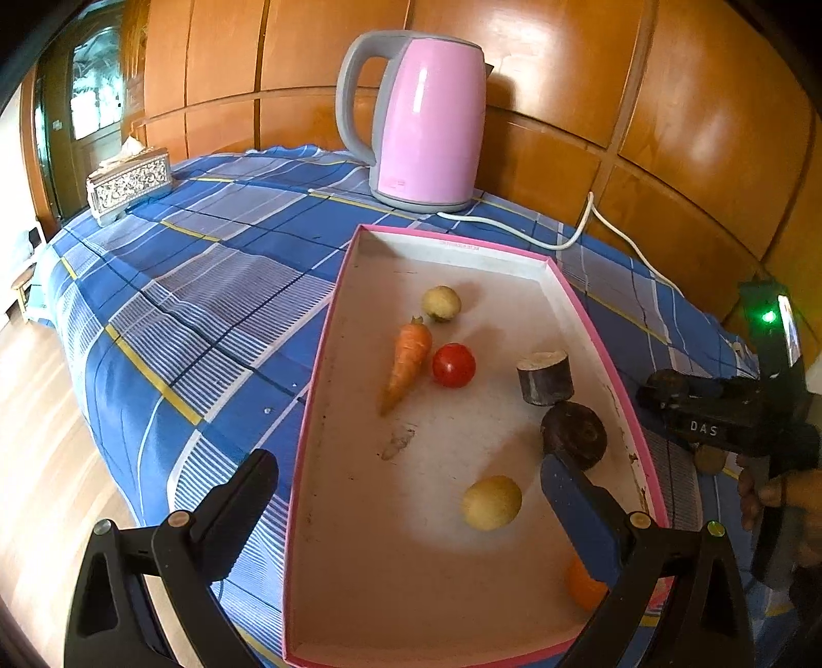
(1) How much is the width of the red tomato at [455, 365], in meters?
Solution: Something like 0.025 m.
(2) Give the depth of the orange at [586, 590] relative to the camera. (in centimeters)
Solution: The depth is 9.6 cm.
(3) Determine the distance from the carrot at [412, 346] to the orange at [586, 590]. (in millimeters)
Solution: About 161 mm apart.
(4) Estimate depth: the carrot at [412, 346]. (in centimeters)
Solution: Its depth is about 18.4 cm.
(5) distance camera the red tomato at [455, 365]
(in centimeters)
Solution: Approximately 17.7 cm.
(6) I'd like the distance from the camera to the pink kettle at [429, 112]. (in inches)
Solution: Around 11.0 in.
